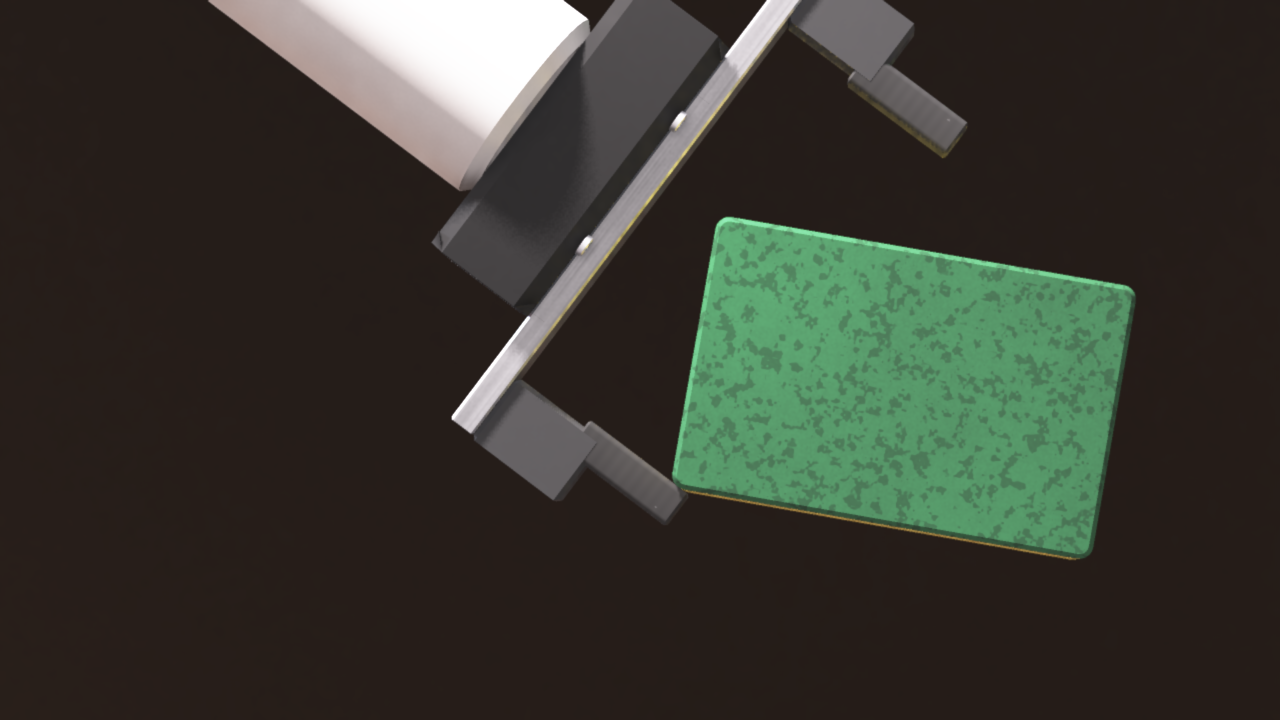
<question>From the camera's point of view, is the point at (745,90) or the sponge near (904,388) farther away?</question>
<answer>the point at (745,90)</answer>
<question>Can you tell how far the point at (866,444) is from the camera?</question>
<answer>~42.1 inches</answer>
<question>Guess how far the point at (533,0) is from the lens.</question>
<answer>~42.5 inches</answer>
